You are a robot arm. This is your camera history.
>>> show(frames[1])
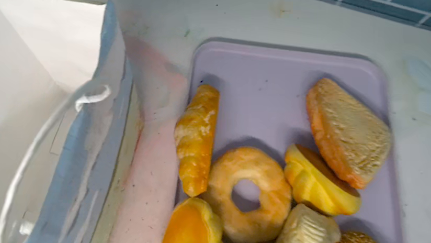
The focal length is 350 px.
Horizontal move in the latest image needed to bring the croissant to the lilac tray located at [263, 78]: right.
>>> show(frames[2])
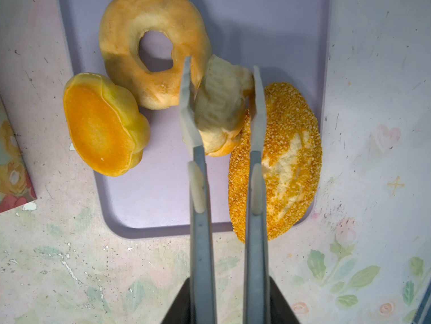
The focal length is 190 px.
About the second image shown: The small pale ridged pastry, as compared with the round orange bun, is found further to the right in the image.
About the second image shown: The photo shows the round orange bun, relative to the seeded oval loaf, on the left.
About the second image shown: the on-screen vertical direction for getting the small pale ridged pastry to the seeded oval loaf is down
